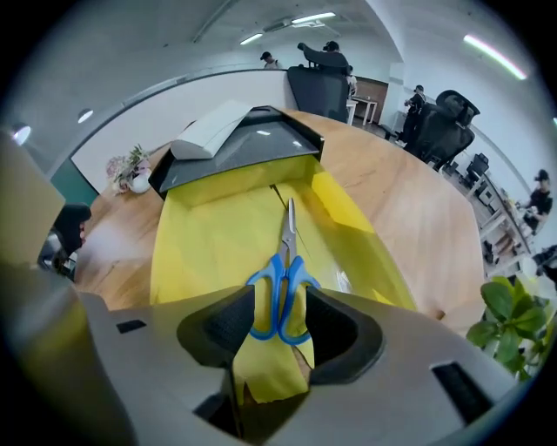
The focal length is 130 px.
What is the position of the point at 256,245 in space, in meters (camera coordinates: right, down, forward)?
(-0.026, 0.024, 0.141)

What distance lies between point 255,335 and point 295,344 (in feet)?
0.132

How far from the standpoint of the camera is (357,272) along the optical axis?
0.115 metres

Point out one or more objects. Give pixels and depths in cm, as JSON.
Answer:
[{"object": "black box", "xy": [252, 149], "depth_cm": 15.2}, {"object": "yellow tray", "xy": [208, 245], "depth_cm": 14.1}]

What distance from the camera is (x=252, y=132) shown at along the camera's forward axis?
0.607 feet

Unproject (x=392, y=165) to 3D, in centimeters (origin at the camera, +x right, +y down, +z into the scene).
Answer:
(27.6, -14.3, 24.8)

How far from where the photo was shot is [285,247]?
13.4 cm

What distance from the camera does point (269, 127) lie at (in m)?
0.196

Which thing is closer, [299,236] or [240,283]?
[240,283]

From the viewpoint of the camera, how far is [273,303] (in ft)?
0.351

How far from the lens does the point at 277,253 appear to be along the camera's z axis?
0.421ft

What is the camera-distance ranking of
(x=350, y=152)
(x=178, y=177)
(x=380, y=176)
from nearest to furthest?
(x=178, y=177), (x=380, y=176), (x=350, y=152)

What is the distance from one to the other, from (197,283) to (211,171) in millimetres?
121

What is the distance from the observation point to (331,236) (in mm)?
145

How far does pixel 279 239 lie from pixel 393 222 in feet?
0.555

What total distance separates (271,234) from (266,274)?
4.5 centimetres

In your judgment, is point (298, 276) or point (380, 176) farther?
point (380, 176)

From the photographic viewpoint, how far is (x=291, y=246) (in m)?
0.135
